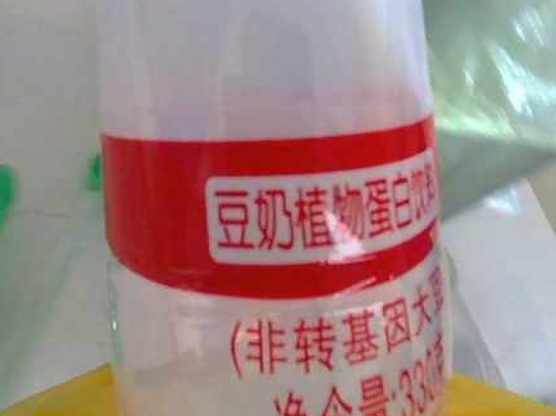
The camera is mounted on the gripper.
**Question:** How much is the width of the red label?
**Answer:** The span of the red label from edge to edge is 0.7 inches.

**Question:** What's the end-to-end length of the red label?
**Answer:** At full length, the red label measures close to 1.8 inches.

